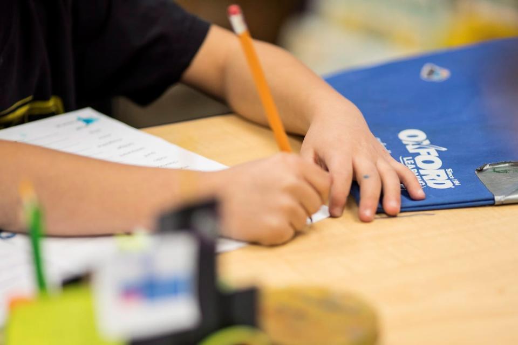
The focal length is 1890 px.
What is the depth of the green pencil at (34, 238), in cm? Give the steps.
Opposite edges: (27, 182), (46, 292)
True span across the line of sight ~ 5.9 cm
Apparent span = sqrt((46 - 27)**2 + (292 - 182)**2) = 112 px
Distance from the camera = focal length * true span / apparent span = 1890 * 5.9 / 112 = 99.6 cm
